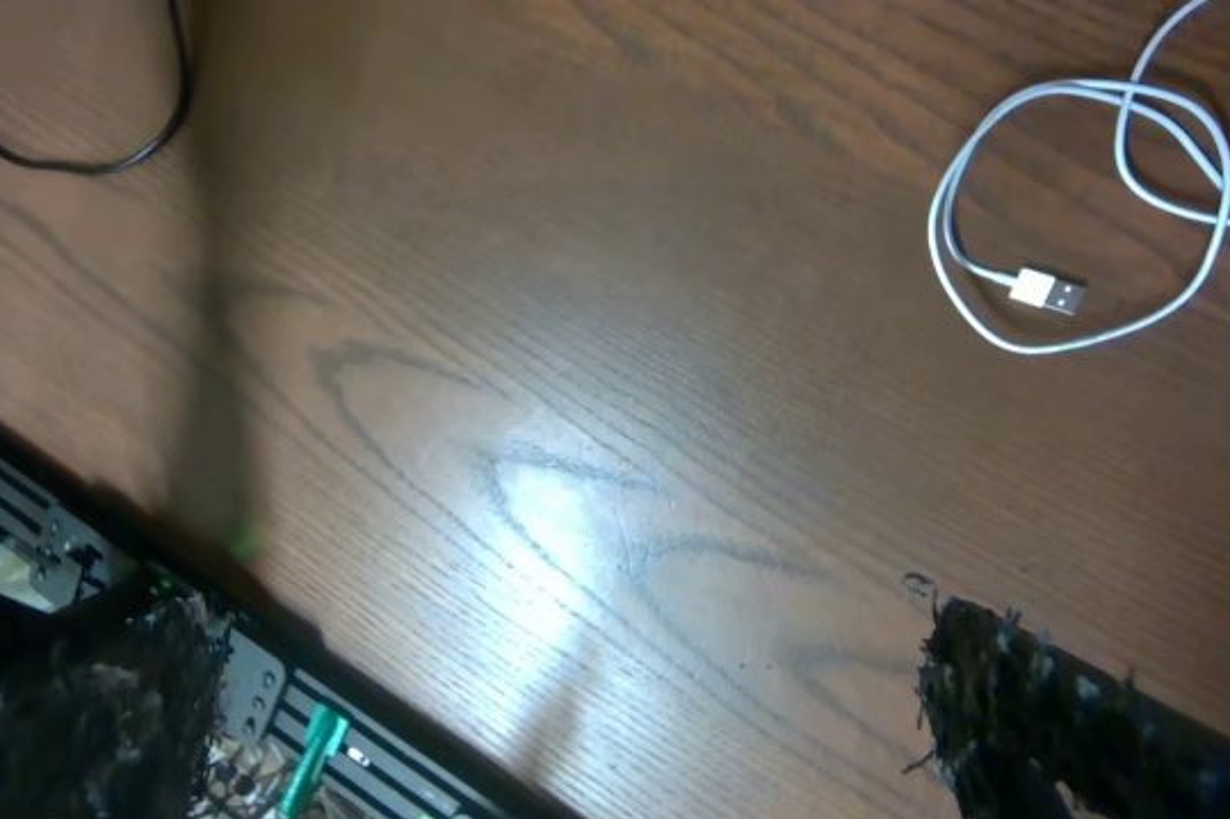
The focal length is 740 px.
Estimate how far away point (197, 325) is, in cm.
45.7
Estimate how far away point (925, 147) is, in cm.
32.4
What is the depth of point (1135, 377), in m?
0.312
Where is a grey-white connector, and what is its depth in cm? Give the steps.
Location: (1039, 288)
Endpoints: (1015, 281), (1078, 302)
Size in the image = sqrt((1078 - 1015)^2 + (302 - 281)^2) = 66 px
Actual size ≈ 2.7 cm
Depth = focal length * actual size / size in the image = 740 * 2.7 / 66 = 30.3 cm
